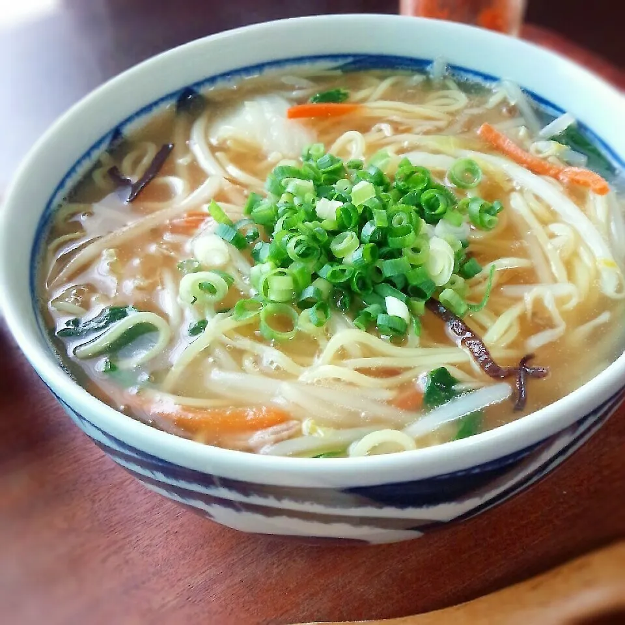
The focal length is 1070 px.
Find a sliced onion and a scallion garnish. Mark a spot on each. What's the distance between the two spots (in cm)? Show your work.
Sliced onion: at (459, 408), depth ≈ 29.9 cm
Scallion garnish: at (351, 245), depth ≈ 31.5 cm
Gap across the image ≈ 5.5 cm
Depth gap = 31.5 - 29.9 = 1.6 cm
Total distance = √(gap across the image² + depth gap²) = √(5.5² + 1.6²) = 5.7 cm
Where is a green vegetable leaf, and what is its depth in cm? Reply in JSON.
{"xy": [96, 321], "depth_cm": 32.3}
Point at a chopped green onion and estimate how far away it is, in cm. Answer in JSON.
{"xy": [202, 288], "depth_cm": 32.3}
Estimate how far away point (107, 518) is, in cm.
31.2
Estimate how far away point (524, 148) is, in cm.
38.1
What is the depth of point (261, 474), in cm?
24.9
